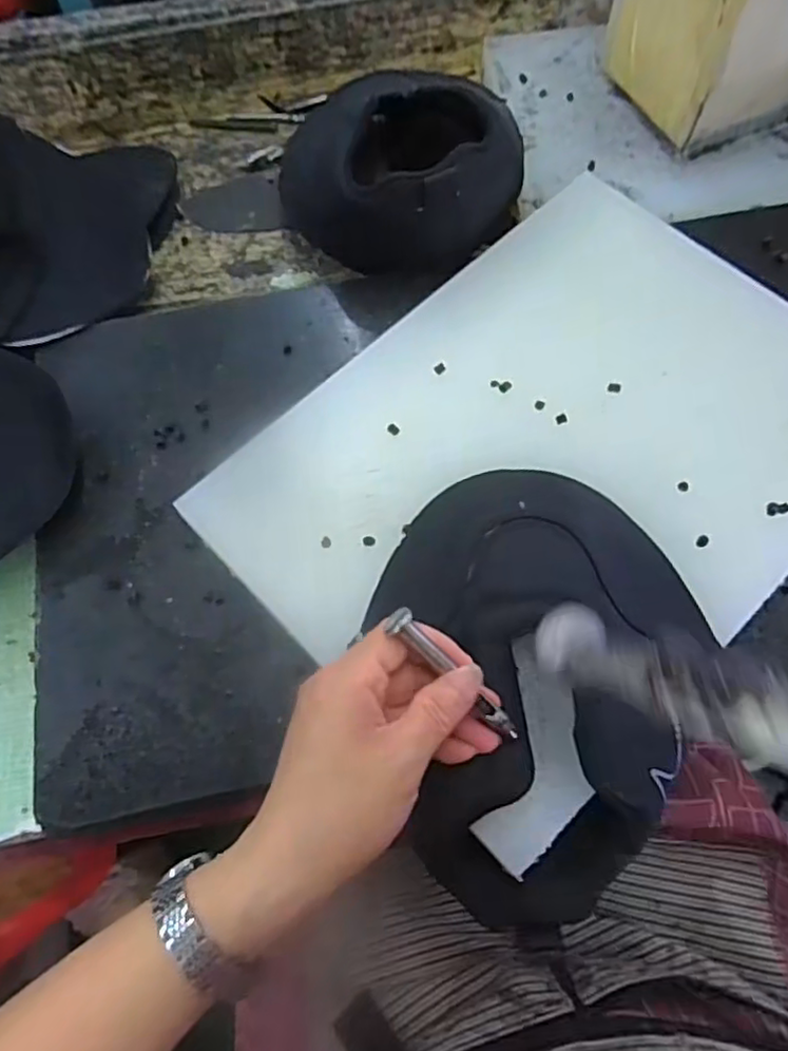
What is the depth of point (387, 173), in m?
0.386
